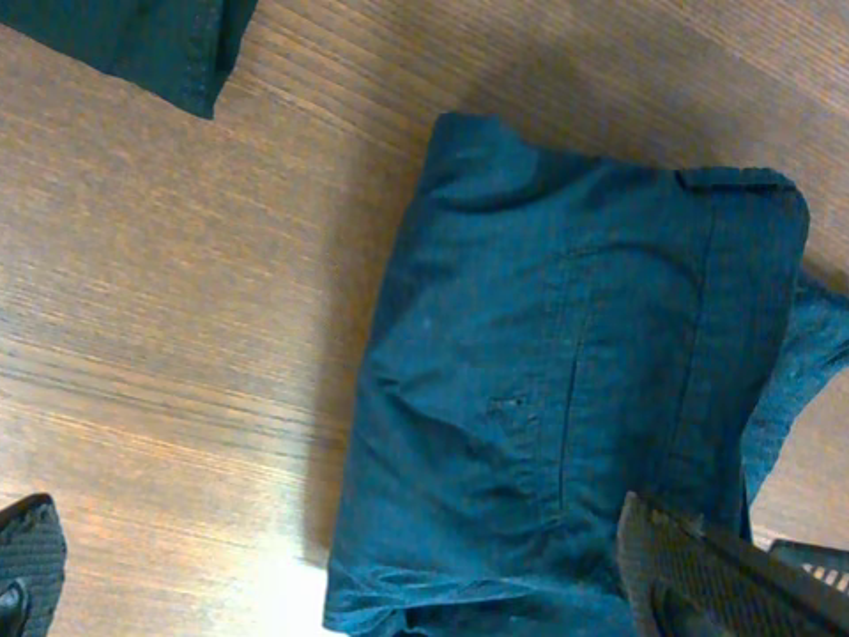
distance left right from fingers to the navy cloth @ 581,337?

Right: 4.1 inches

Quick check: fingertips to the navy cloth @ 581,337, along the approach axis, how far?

6.1 inches

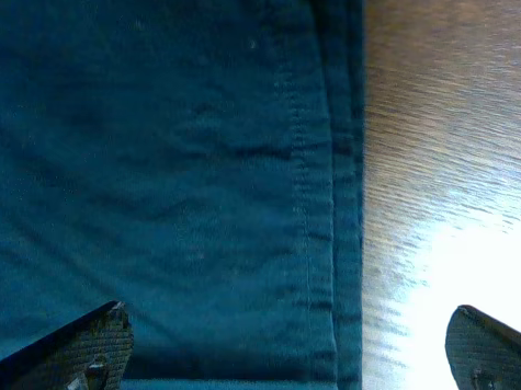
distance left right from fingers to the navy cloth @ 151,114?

Left: 2.0 inches

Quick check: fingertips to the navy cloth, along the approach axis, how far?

2.3 inches

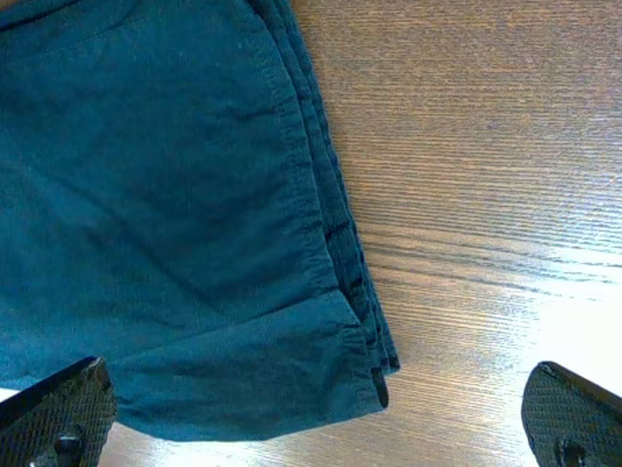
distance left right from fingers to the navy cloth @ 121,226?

Left: 5.2 inches

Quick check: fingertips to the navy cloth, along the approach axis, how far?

7.6 inches

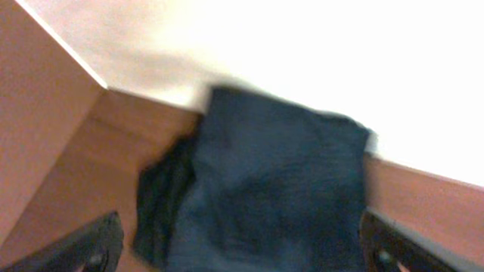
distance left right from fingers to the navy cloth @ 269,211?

Right: 1.4 inches

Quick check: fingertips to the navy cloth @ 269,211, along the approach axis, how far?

7.0 inches

